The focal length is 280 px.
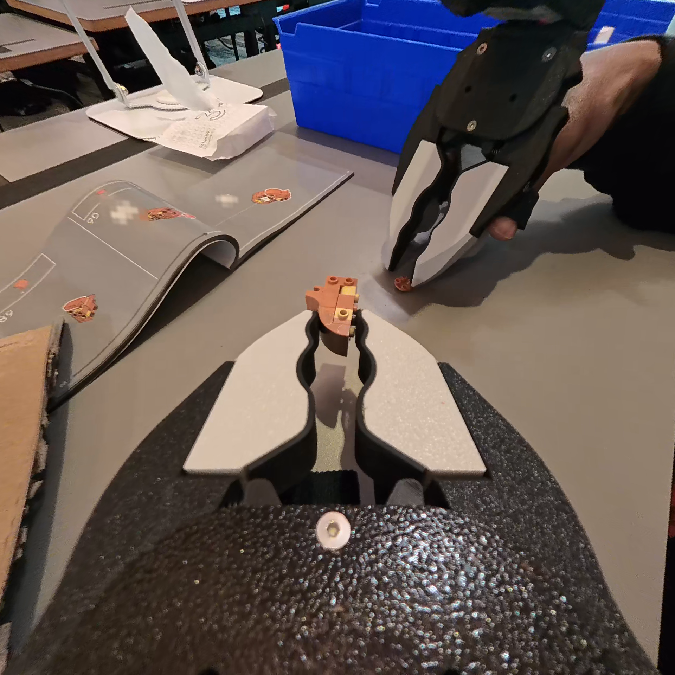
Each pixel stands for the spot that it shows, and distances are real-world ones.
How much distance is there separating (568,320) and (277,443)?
0.806 ft

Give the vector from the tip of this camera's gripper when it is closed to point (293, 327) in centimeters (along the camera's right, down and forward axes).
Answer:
(-1.7, 0.7, -3.2)

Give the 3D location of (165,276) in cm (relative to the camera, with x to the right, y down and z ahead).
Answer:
(-12.1, -4.3, 19.8)

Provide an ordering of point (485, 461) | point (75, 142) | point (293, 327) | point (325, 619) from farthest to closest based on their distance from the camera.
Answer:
point (75, 142)
point (293, 327)
point (485, 461)
point (325, 619)

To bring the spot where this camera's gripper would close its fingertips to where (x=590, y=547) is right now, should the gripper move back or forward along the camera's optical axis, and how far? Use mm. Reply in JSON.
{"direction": "back", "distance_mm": 92}

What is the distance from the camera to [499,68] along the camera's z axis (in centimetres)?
16.6

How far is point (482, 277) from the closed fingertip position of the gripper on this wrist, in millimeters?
164

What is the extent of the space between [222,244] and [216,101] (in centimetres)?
30.4

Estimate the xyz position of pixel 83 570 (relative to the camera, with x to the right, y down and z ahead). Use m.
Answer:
(-0.042, 0.039, 0.047)

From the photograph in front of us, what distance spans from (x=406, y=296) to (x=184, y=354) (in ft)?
0.56

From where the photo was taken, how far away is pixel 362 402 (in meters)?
0.08

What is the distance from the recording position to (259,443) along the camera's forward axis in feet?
0.22

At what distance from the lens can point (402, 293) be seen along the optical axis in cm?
23.0

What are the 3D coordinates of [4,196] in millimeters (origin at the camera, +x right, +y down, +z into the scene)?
(-351, -149, 298)

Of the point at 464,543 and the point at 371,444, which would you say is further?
the point at 371,444

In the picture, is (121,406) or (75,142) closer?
(121,406)

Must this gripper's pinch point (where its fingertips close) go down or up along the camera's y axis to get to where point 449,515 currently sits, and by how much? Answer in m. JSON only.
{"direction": "down", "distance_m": 0.043}

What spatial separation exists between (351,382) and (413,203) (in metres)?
0.14

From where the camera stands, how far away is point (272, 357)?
95 millimetres

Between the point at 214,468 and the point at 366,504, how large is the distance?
11.3 cm

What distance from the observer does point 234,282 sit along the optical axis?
0.23 meters

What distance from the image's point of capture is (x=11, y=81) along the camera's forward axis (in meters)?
1.06

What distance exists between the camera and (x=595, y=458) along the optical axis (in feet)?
0.53

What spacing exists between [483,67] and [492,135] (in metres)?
0.04

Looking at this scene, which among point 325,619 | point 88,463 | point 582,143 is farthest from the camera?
point 582,143

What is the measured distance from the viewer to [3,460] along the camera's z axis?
5.91 inches
